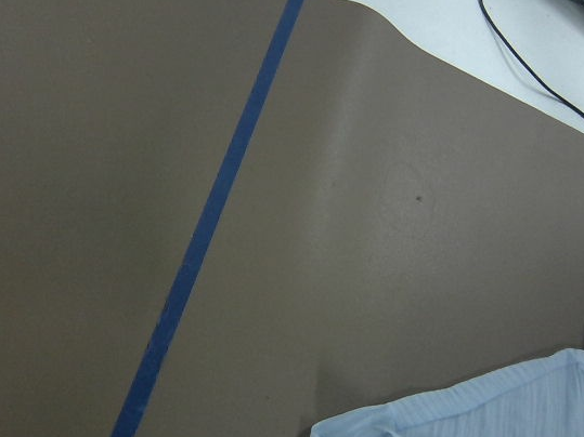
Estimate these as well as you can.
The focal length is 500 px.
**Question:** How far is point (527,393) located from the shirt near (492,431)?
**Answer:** roughly 3.5 cm

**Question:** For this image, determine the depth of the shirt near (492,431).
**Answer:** roughly 29.5 cm

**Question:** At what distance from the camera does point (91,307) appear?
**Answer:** roughly 24.1 cm

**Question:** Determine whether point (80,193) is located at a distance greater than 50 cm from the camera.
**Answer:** no

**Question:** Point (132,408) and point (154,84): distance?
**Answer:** roughly 17.5 cm

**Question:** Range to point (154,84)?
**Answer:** roughly 28.8 cm

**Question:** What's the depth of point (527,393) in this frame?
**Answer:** roughly 31.1 cm

